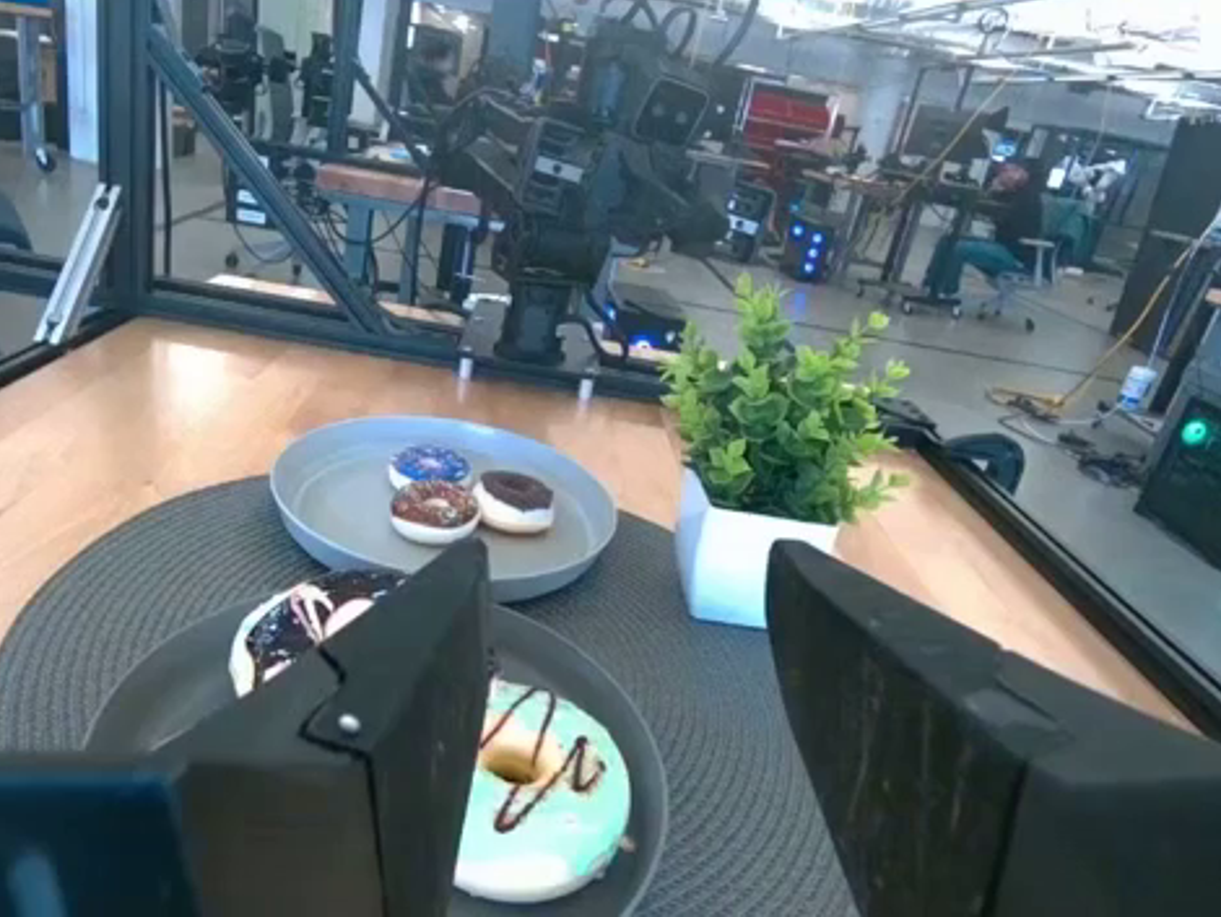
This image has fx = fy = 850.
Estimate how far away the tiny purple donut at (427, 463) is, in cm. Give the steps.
Real size ≈ 4.6 cm
Opposite edges: (390, 469), (467, 463)
Apparent size = √((467 - 390)² + (469 - 463)²) = 77 px
Distance = focal length × real size / apparent size = 850 × 4.6 / 77 = 50.8 cm
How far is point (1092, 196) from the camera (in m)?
3.537
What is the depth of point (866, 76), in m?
3.478
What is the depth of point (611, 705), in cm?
33.3
